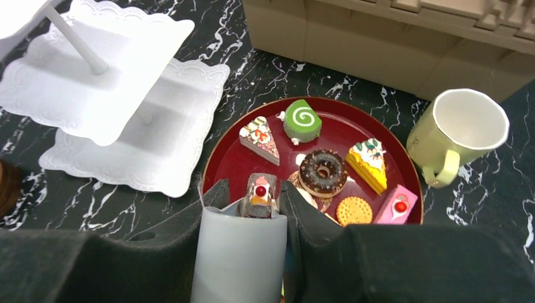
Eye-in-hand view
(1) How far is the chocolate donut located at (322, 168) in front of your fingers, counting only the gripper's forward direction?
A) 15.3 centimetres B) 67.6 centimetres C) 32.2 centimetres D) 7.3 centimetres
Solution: A
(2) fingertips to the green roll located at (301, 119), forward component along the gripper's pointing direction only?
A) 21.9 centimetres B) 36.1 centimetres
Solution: A
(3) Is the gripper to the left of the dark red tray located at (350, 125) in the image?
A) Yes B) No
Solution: A
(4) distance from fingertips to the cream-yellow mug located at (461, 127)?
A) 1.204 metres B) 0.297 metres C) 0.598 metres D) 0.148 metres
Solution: B
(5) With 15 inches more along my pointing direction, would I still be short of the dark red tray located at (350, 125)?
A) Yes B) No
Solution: B
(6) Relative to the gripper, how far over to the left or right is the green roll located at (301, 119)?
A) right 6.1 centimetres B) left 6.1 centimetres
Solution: A
